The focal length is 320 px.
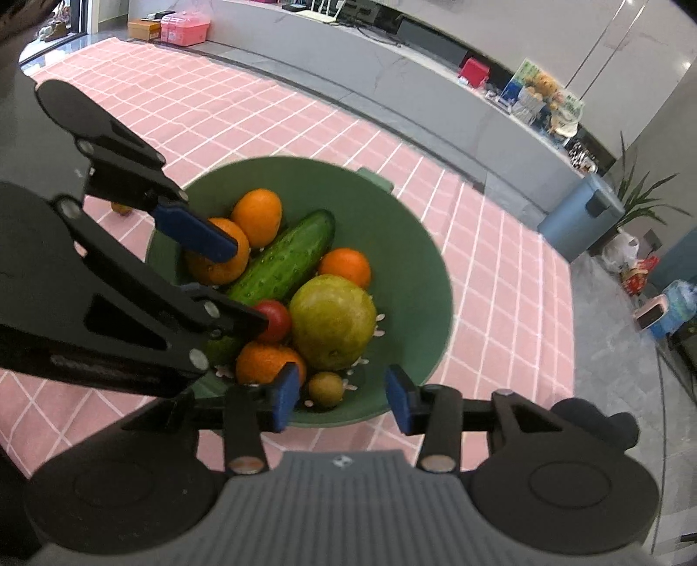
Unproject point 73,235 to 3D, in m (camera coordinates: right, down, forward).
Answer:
(-0.079, -0.017, 0.069)

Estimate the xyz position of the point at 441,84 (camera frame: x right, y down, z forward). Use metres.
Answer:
(0.451, -0.987, 1.249)

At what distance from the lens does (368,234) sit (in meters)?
0.267

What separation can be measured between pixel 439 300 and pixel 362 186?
0.108 meters

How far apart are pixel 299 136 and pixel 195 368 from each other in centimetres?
38.2

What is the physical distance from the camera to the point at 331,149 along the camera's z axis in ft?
1.292

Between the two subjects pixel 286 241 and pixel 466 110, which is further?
pixel 466 110

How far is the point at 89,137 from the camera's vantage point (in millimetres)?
89

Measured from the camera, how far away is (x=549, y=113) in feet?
4.037

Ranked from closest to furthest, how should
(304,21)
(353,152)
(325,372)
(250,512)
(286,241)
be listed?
(250,512)
(325,372)
(286,241)
(353,152)
(304,21)

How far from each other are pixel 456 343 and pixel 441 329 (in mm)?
107

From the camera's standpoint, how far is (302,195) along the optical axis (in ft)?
0.849

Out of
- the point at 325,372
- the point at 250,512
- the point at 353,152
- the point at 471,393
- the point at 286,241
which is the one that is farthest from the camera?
the point at 353,152

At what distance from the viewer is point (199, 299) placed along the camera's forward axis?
0.112 m

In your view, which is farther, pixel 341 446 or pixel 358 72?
pixel 358 72

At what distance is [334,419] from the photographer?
0.156 m

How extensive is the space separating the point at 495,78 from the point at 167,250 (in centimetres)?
183.8

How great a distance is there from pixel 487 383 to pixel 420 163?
32.6 centimetres

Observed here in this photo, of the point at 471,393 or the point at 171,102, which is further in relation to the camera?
the point at 171,102

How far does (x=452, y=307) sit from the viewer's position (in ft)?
0.671

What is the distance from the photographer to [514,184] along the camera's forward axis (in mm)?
1443

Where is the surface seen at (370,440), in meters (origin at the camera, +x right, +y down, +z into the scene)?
(0.019, 0.108, 0.226)

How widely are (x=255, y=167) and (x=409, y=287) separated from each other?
0.149m
